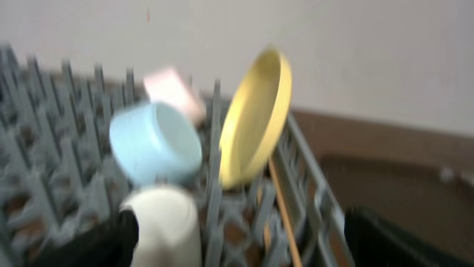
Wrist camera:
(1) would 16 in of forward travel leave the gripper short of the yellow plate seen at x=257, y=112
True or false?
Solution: false
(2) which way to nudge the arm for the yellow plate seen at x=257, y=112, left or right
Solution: right
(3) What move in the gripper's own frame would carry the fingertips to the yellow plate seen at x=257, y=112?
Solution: 1.0 in to the right; 1.8 in down; 9.4 in forward
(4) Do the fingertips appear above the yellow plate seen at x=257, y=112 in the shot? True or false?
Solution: false
